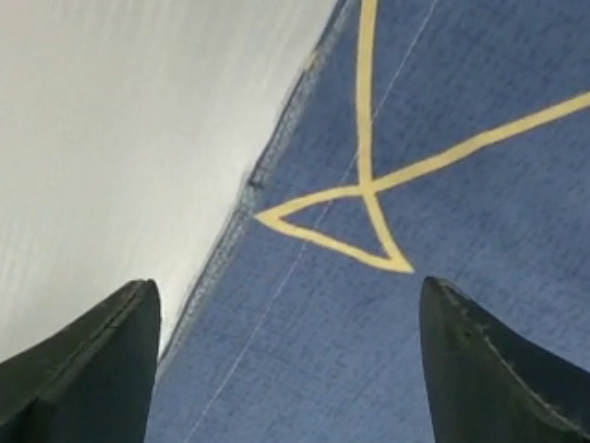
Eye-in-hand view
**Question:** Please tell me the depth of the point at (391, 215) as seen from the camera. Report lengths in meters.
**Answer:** Looks like 0.214 meters.

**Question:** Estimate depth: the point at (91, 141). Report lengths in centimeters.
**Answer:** Maybe 21.5 centimeters.

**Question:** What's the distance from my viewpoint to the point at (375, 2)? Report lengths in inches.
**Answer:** Somewhere near 7.3 inches.

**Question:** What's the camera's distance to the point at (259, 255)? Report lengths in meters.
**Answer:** It's about 0.227 meters away.

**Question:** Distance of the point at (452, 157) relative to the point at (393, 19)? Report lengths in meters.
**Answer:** Somewhere around 0.043 meters.

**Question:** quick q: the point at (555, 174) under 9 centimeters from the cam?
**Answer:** nope

